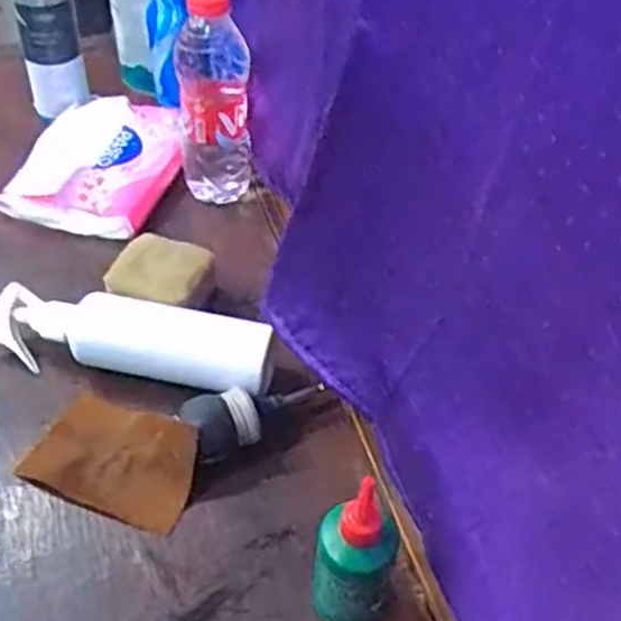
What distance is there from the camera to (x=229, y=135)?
2.185 feet

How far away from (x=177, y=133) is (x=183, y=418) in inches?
12.78

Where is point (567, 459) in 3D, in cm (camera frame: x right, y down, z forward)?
(10.5, 6.1, 33.0)

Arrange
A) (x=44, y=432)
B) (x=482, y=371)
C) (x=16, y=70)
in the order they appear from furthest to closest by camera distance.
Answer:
(x=16, y=70)
(x=44, y=432)
(x=482, y=371)

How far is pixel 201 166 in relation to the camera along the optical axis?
70.4cm

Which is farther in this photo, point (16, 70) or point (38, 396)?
point (16, 70)

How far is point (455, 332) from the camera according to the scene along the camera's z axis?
405 mm

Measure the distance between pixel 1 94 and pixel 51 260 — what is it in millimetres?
321

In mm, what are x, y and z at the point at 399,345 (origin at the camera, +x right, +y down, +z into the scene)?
(49, 19, 451)

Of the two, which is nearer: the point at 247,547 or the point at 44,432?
the point at 247,547

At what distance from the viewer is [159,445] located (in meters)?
0.513

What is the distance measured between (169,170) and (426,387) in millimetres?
366

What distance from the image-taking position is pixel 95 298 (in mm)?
571

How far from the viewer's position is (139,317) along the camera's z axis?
568mm

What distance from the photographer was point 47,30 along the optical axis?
72.4 centimetres

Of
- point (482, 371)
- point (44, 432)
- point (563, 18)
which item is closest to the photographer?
point (563, 18)

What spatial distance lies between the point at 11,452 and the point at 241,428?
14.8cm

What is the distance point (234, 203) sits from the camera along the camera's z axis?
71.5 centimetres

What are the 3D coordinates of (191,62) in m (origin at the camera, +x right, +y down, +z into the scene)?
(-0.094, -0.196, 0.655)

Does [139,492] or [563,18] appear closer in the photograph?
[563,18]

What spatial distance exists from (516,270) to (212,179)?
0.427m

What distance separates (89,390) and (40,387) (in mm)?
35

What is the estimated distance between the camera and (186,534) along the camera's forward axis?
0.493m
